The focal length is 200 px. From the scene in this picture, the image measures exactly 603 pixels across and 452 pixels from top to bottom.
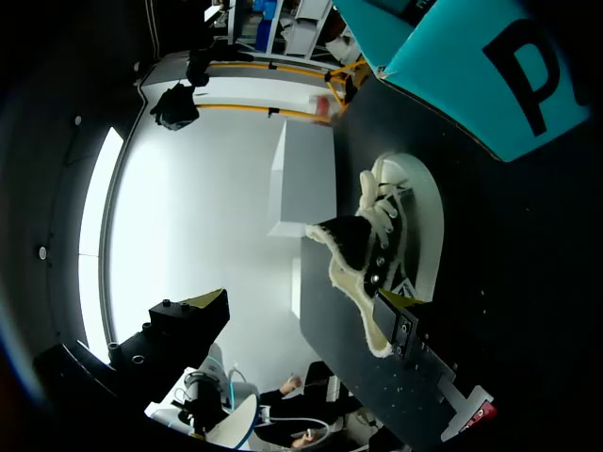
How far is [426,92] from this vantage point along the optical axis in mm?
67

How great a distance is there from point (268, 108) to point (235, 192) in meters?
0.76

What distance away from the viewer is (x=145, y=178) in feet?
4.75

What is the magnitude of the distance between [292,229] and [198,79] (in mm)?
1790

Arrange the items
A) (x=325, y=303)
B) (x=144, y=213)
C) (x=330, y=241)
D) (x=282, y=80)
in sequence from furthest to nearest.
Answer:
(x=282, y=80) → (x=144, y=213) → (x=325, y=303) → (x=330, y=241)

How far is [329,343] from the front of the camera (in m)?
0.46

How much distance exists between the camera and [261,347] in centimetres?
150.3

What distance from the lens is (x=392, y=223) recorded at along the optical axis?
0.628 feet

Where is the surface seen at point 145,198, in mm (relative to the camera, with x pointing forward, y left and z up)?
(1427, 1467, 241)

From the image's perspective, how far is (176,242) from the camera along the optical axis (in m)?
1.46

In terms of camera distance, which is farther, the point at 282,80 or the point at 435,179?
the point at 282,80

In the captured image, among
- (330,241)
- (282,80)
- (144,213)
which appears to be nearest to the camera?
(330,241)

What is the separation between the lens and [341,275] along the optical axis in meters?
0.24

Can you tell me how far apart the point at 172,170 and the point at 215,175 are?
446 mm

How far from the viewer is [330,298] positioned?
1.611 ft

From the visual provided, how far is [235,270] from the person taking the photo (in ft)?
5.10

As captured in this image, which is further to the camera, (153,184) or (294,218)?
(153,184)

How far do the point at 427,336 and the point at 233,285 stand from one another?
166.9 centimetres

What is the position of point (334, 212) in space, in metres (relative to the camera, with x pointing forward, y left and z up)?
(0.500, -0.082, 0.029)

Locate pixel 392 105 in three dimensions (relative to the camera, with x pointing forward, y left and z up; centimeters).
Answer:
(26.8, -15.1, 19.9)

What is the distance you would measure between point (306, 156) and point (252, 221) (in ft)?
4.05

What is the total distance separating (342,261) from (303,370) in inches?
77.01
